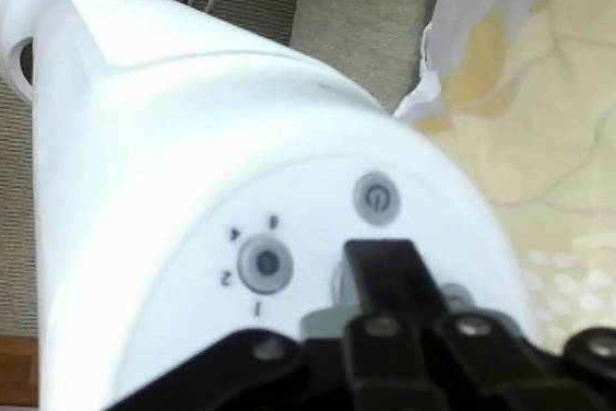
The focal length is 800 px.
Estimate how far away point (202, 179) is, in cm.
17.2
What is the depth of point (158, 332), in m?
0.16
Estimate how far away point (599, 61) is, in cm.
52.5
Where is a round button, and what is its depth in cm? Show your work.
Location: (263, 257)
Edge pixels: (265, 234), (265, 293)
Apparent span = 293 − 234 = 59 px
Physical span ≈ 1.3 cm
Depth = focal length × physical span / apparent span = 800 × 1.3 / 59 = 17.6 cm
